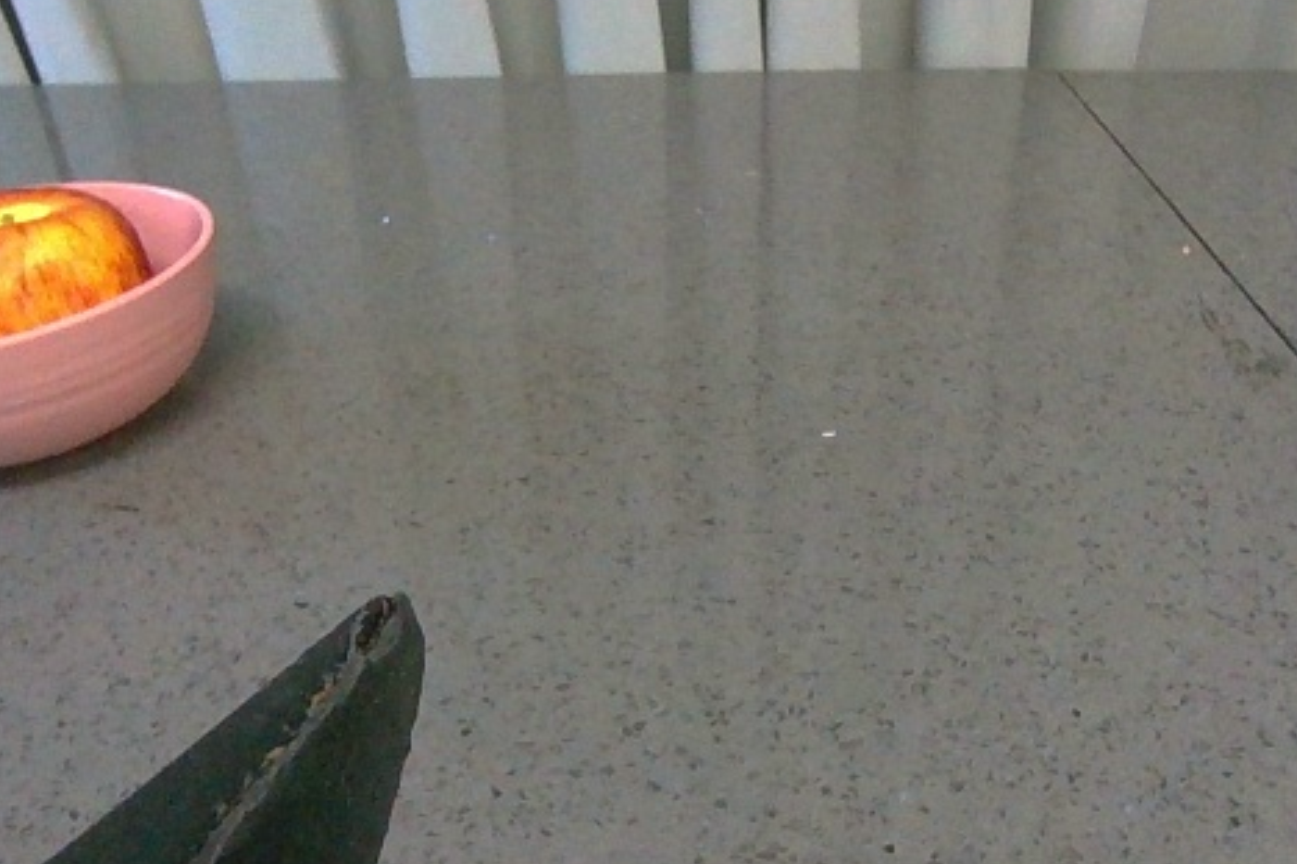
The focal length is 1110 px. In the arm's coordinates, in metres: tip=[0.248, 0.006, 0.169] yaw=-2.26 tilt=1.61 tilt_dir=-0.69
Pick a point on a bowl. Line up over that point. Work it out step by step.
Bowl: pixel (23, 384)
Going straight down, the gripper lands: below the picture
Offset right in the picture ≈ -0.203 m
Offset up in the picture ≈ 0.179 m
Picture right, in the arm's axes = (cos(yaw), sin(yaw)) = (cos(-2.26), sin(-2.26)) = (-0.636, -0.772)
Picture up, in the arm's axes = (-sin(yaw), cos(yaw)) = (0.772, -0.636)
Move = offset right × picture right + offset up × picture up = -0.203 × (-0.636, -0.772) + 0.179 × (0.772, -0.636) = (0.267, 0.043) m
New position = tip + move = (0.248, 0.006) + (0.267, 0.043) = (0.515, 0.049) m
Distance to move = √(0.267² + 0.043²) = 0.270 m
Lined up before moving (within 0.02 m)? 0.270 ≥ 0.02, so no
